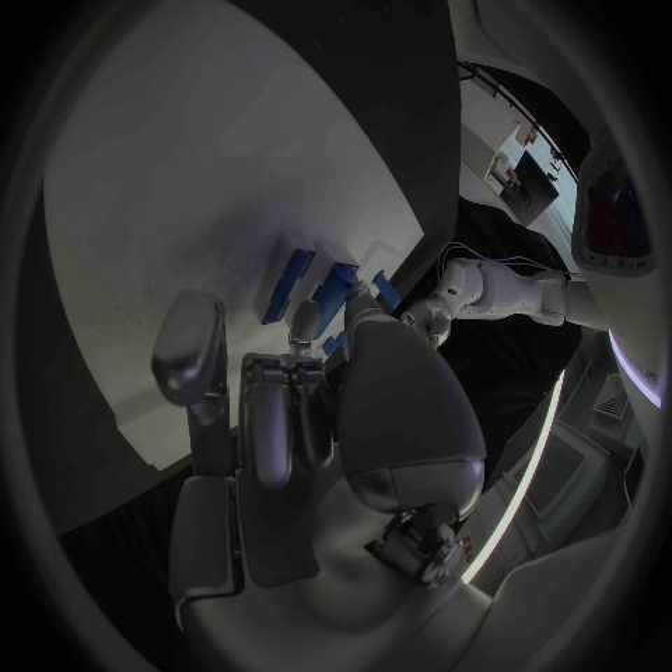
**What depth does the camera see the blue bars near [331, 294] at?**
Approximately 0.156 meters.

**What depth does the camera see point [370, 209] at?**
Approximately 0.161 meters.

**What depth does the camera see the board near [182, 184] at?**
Approximately 0.055 meters.

**What depth does the camera see point [221, 240] at?**
Approximately 0.089 meters.

**What depth does the camera see point [228, 226] at?**
Approximately 0.087 meters.

